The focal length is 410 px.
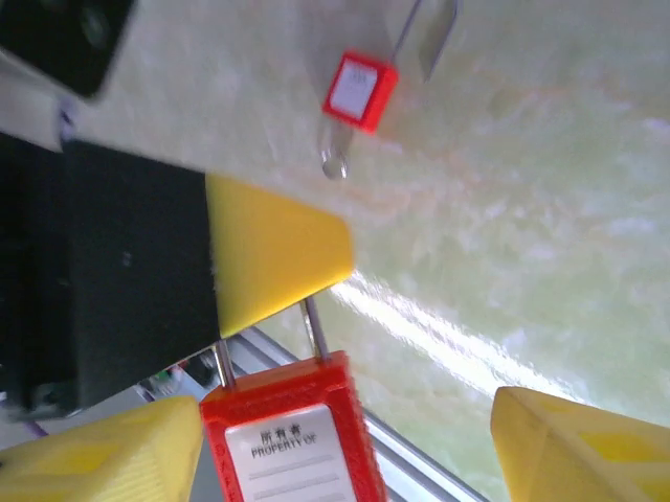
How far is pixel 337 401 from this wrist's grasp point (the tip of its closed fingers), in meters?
0.006

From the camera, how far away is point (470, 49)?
26.1 cm

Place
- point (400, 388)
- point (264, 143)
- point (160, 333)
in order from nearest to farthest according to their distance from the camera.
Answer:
point (160, 333), point (400, 388), point (264, 143)

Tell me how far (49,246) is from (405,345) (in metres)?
0.251

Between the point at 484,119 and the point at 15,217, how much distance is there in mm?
251

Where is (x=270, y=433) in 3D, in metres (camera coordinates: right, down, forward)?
(-0.016, 0.045, 0.099)

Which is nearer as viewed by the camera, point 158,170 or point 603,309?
point 158,170

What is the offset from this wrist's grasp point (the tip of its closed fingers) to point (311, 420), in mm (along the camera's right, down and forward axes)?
(-8, 5, 6)

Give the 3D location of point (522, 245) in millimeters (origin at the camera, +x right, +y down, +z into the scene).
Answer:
(117, -4, 257)

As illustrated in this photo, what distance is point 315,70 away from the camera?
317 millimetres

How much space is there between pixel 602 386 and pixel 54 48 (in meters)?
0.303

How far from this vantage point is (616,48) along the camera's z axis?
224mm

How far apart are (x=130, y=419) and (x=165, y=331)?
0.059 feet

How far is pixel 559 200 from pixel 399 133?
11.4 cm

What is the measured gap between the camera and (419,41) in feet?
0.904

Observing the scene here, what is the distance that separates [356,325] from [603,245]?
17.5 cm

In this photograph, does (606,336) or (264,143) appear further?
(264,143)

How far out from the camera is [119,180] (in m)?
0.085

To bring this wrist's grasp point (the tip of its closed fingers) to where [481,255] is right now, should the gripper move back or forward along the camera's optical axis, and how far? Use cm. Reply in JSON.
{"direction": "forward", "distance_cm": 17.7}

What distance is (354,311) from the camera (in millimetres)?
320

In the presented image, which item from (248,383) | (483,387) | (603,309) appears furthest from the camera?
(483,387)

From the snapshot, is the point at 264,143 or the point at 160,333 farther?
the point at 264,143

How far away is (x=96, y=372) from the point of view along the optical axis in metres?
0.085

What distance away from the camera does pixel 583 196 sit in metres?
0.238

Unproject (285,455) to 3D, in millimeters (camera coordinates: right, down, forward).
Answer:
(-13, 50, 100)

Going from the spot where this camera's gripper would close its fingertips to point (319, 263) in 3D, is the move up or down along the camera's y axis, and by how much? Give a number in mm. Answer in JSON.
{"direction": "up", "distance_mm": 34}

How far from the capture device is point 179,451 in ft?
0.274
